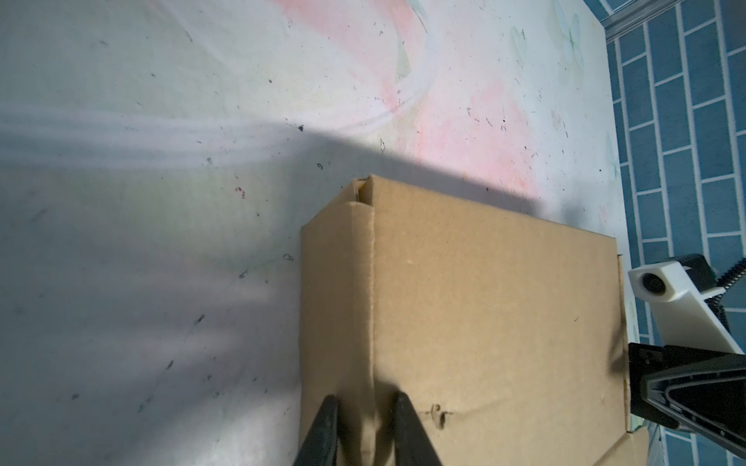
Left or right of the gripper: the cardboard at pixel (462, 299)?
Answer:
Right
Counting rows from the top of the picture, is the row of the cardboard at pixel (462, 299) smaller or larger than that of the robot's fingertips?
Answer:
Smaller
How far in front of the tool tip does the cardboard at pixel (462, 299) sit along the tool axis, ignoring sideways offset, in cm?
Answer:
Approx. 3 cm
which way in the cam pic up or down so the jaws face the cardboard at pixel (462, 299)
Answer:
Up
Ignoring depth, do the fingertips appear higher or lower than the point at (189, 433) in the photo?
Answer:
Higher
